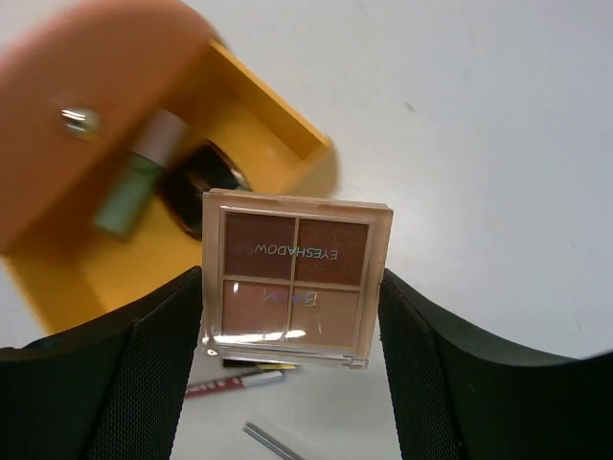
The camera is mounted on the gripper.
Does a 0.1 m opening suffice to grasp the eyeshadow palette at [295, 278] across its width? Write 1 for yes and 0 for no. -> 1
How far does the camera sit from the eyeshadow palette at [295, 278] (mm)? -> Roughly 142 mm.
